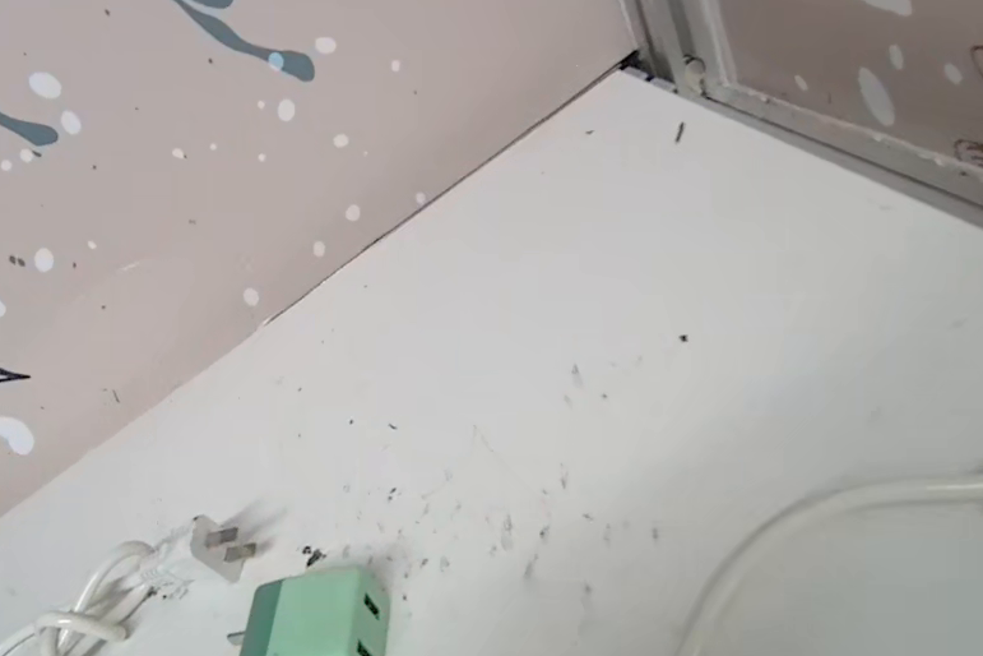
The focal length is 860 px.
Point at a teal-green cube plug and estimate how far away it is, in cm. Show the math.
Location: (319, 619)
Opposite edges: (242, 640), (386, 640)
Span in the image = 386 − 242 = 144 px
Real span ≈ 5.1 cm
Depth = focal length × real span ÷ span in the image = 860 × 5.1 ÷ 144 = 30.5 cm
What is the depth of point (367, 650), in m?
0.296
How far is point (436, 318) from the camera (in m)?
0.425
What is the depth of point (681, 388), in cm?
32.2
